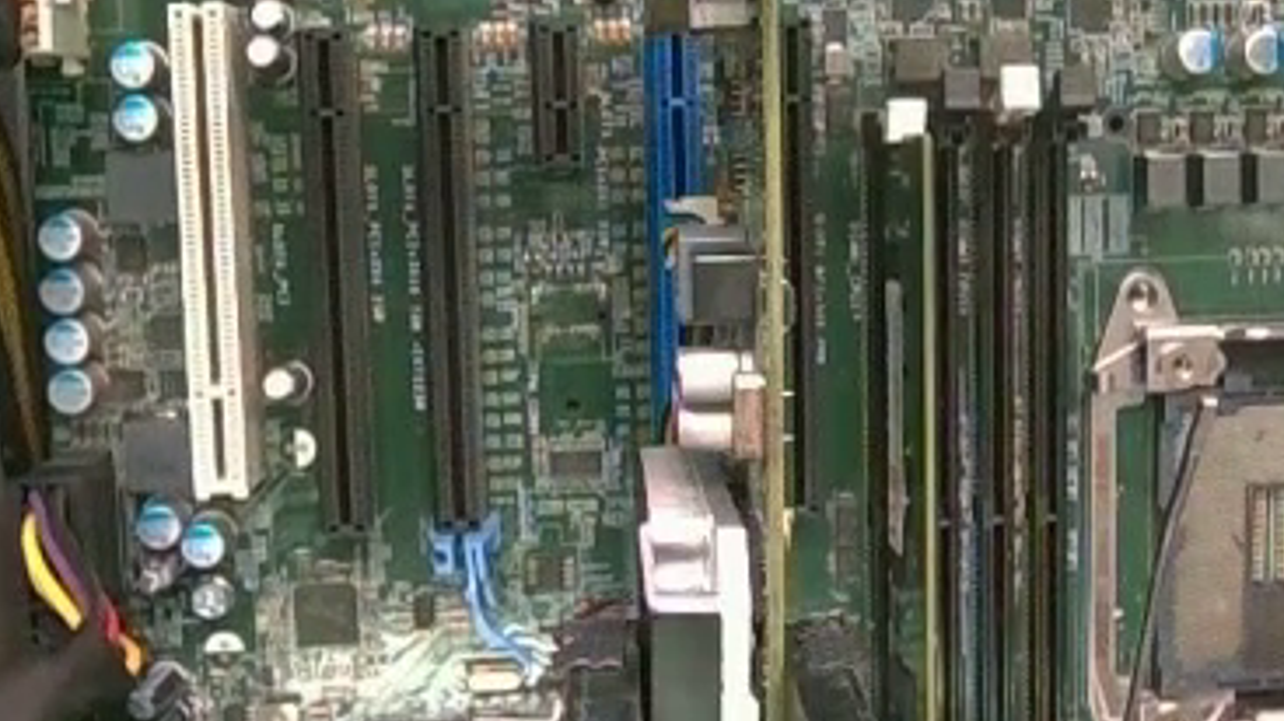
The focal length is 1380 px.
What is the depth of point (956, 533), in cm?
25.7
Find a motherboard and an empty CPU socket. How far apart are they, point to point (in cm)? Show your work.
Motherboard: pixel (386, 260), depth ≈ 25.1 cm
Empty CPU socket: pixel (1278, 526), depth ≈ 26.2 cm
Offset across the image ≈ 17.6 cm
Depth offset = 26.2 − 25.1 = 1.1 cm
Total distance = √(offset across the image² + depth offset²) = √(17.6² + 1.1²) = 17.6 cm
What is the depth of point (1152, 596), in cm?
23.5
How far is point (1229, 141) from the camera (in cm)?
25.7
